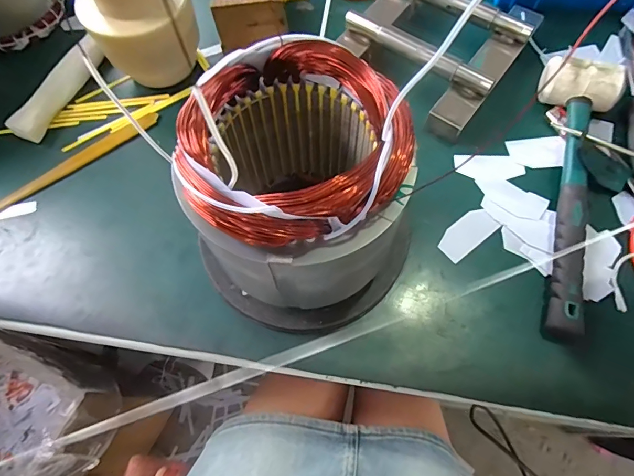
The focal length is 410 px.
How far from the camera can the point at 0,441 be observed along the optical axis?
785mm

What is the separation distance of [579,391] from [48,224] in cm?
50.6

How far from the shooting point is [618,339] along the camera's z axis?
348 mm

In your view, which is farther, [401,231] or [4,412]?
[4,412]

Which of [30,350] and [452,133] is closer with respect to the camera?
[452,133]

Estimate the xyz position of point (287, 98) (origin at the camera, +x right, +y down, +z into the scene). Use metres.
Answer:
(-0.021, -0.100, 0.294)

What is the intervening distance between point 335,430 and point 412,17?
51.6cm

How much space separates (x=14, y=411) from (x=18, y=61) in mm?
680

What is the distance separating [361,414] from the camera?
0.58m

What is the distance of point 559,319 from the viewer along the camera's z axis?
0.34m

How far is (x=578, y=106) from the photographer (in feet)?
1.36

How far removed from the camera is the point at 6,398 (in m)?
0.81

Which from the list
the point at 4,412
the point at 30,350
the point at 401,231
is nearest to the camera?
the point at 401,231

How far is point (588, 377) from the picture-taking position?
1.135 ft

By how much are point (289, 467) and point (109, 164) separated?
389 mm

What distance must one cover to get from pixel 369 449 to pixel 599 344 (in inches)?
10.84

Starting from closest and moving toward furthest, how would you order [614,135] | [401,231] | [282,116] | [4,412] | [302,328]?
[282,116] < [302,328] < [401,231] < [614,135] < [4,412]

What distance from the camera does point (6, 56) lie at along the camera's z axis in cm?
51.0

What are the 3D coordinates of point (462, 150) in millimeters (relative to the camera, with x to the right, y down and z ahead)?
(153, -91, 430)

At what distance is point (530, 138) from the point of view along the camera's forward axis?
43.3 cm

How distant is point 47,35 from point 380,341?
545 mm

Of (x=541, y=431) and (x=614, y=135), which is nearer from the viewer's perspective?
(x=614, y=135)

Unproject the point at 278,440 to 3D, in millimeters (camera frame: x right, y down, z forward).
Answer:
(-46, 237, 480)
